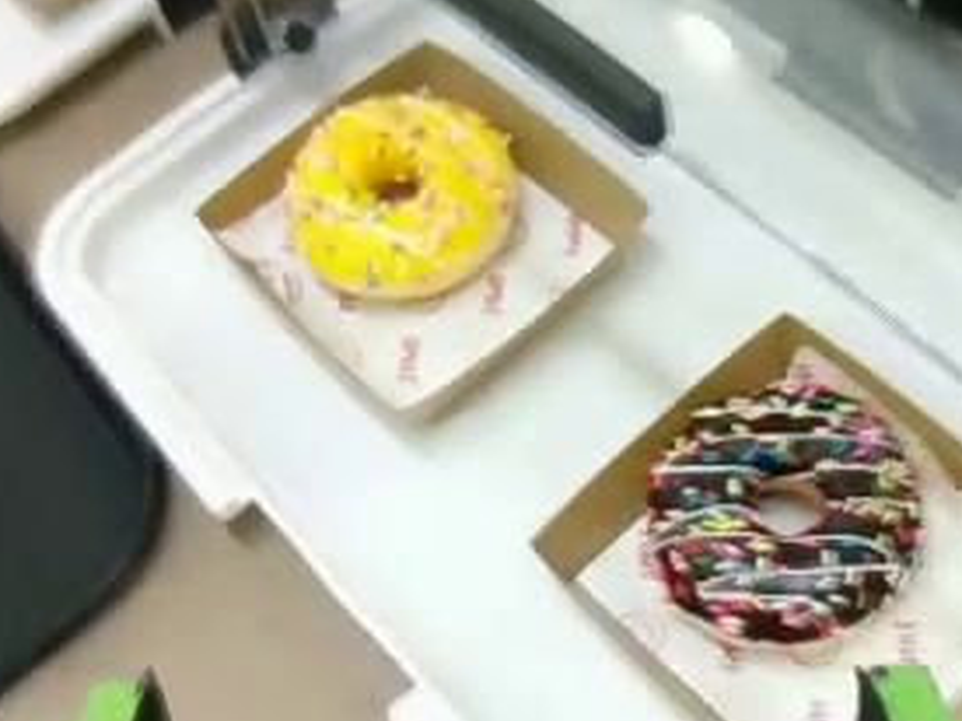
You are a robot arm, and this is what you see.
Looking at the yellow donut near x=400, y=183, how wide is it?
That'd be about 9.3 centimeters.
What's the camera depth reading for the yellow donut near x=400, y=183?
It's 51.9 centimeters away.
